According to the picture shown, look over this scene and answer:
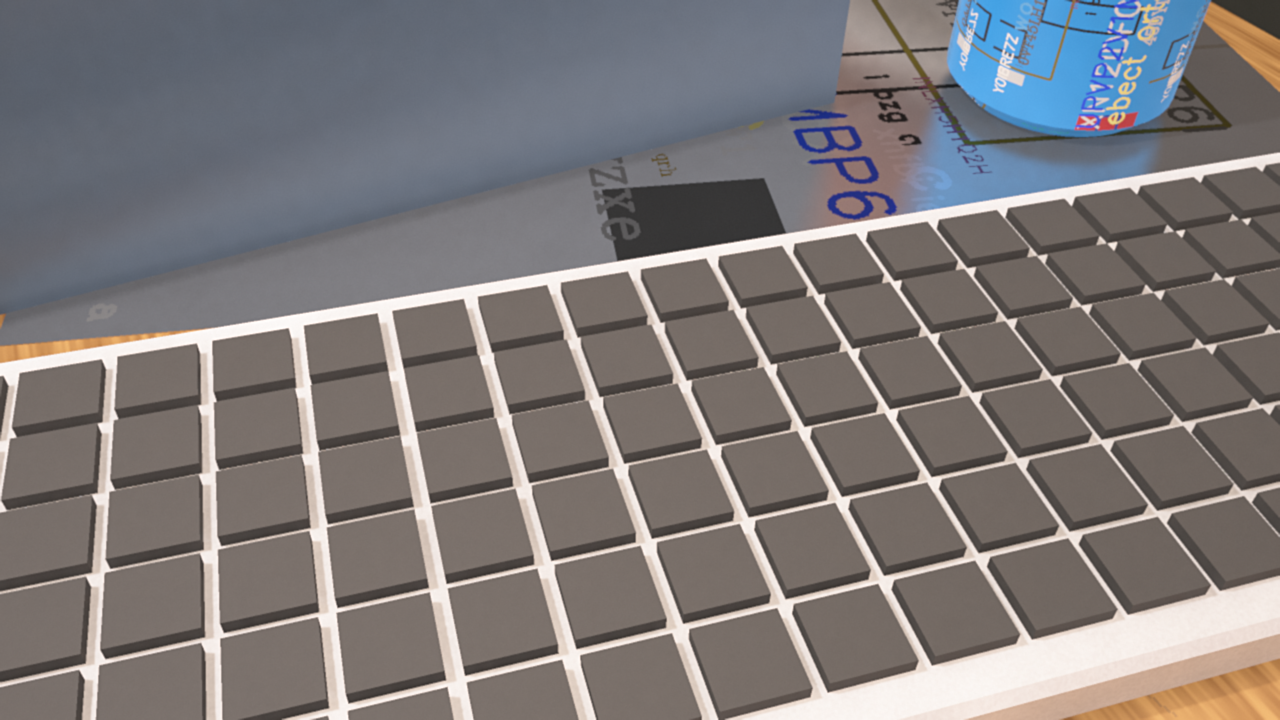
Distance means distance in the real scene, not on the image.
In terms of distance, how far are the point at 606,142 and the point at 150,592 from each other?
0.177m

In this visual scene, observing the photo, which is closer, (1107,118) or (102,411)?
(102,411)

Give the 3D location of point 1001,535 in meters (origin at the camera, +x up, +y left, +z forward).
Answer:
(-0.032, -0.066, 0.209)

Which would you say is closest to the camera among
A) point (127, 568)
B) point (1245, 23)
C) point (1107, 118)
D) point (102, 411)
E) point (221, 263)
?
point (127, 568)

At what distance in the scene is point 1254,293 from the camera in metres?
0.261

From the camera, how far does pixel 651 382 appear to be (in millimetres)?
238

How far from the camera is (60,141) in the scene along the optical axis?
253 mm

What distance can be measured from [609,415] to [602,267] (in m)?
0.051

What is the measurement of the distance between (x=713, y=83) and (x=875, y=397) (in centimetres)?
12.8

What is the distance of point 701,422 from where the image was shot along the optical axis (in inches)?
9.15

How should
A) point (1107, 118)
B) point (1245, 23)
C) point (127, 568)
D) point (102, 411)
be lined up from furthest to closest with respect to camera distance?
point (1245, 23)
point (1107, 118)
point (102, 411)
point (127, 568)

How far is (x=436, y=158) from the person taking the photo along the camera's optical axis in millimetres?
300

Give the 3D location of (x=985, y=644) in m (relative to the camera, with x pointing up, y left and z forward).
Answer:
(-0.048, -0.058, 0.193)

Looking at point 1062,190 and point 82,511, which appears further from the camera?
point 1062,190

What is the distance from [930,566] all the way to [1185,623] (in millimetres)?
44

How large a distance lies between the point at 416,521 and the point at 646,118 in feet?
0.511

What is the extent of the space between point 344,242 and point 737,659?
0.533 feet

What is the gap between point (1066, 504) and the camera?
0.705 ft

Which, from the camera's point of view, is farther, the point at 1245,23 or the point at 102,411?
the point at 1245,23

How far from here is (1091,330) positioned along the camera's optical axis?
251mm

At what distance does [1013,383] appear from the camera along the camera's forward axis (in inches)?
9.53

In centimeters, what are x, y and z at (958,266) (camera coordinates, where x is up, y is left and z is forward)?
(2.2, -7.6, 27.1)

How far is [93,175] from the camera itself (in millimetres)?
261
